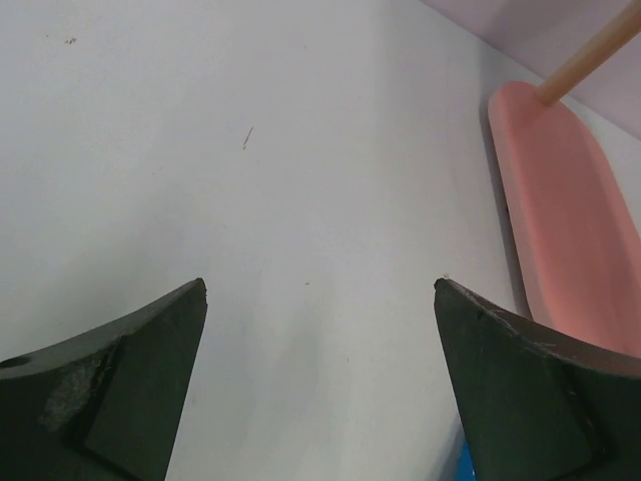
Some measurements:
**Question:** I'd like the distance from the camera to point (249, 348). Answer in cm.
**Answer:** Estimated at 22.8 cm.

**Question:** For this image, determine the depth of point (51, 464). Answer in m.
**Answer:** Depth: 0.069 m.

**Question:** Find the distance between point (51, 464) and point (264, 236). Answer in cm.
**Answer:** ~20.2 cm

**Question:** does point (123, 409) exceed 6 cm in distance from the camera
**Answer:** Yes.

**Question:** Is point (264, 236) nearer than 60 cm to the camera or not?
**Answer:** Yes.

